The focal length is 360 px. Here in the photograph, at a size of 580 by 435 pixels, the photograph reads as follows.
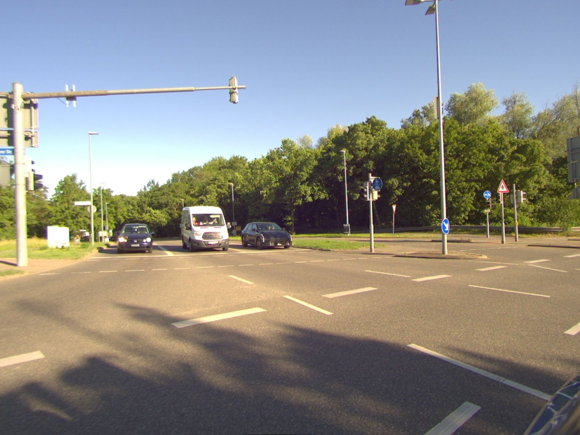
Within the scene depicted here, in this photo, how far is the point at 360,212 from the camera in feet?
147

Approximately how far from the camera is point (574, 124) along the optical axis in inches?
2108

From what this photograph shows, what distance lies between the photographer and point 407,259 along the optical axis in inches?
520

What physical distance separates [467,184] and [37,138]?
116 feet

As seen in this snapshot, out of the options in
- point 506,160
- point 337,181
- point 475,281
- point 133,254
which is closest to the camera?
point 475,281

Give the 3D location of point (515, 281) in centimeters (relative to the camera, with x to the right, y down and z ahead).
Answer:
(519, 142, 848)

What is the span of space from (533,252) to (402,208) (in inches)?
984

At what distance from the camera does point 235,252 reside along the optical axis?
1726cm

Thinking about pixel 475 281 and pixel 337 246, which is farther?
pixel 337 246

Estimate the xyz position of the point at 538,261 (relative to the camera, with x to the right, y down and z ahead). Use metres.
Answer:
(8.16, 1.39, 12.09)

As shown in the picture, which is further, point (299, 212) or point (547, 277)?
point (299, 212)

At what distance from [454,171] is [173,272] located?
33724 millimetres

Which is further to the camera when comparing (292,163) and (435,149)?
(292,163)

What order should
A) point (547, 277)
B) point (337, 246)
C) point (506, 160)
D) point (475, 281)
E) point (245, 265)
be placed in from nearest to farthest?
1. point (475, 281)
2. point (547, 277)
3. point (245, 265)
4. point (337, 246)
5. point (506, 160)

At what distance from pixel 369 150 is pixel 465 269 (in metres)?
39.0

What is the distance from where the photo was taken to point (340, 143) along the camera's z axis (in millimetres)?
43734

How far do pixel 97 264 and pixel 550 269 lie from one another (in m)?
13.9

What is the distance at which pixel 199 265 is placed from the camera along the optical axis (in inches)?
455

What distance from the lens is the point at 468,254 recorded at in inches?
535

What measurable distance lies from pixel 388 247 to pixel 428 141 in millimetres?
22737

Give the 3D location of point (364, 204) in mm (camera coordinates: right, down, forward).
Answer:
(9033, -1445, 43923)

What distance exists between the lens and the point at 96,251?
17.8 metres

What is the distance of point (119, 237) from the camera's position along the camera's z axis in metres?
17.2
